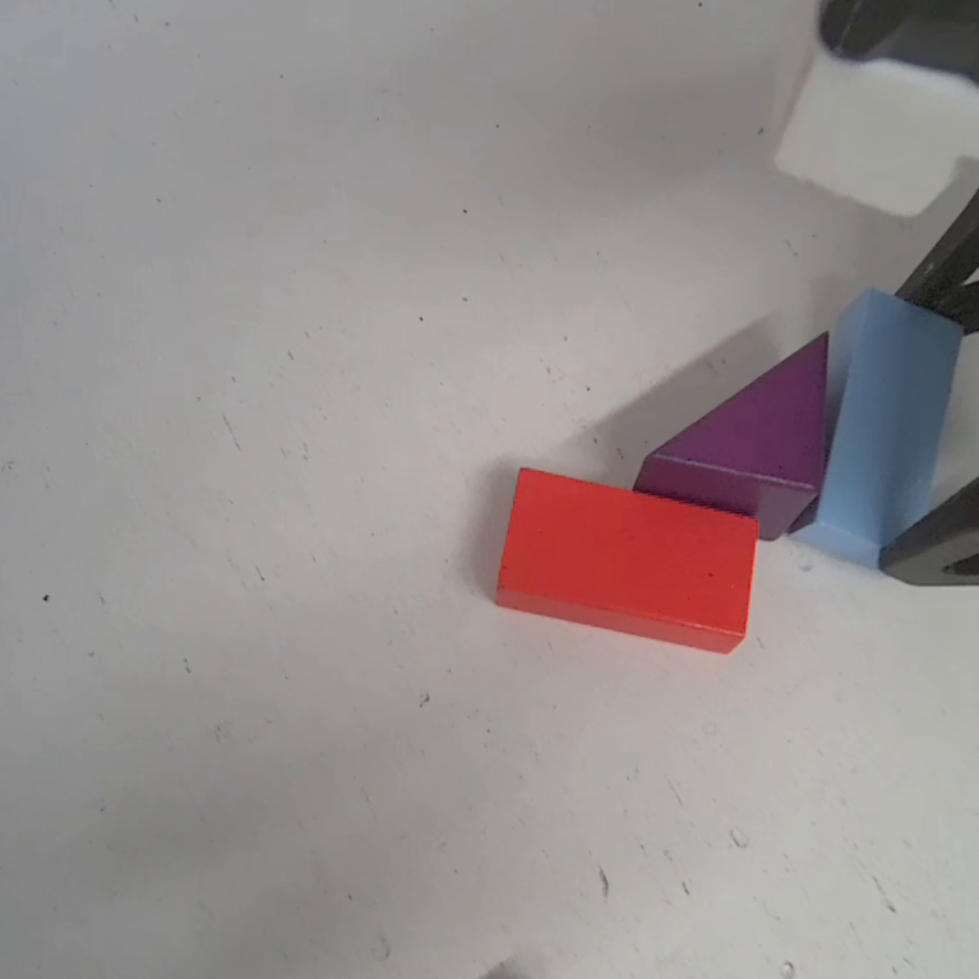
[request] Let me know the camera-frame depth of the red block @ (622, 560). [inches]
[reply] About 7.9 in from the camera.
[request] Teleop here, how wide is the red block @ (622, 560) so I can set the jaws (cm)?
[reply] 3.1 cm wide.
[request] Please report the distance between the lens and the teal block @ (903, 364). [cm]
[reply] Maybe 21.4 cm.
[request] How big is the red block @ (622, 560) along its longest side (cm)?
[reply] Maybe 5.8 cm.
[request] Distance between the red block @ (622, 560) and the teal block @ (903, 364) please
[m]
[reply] 0.087 m
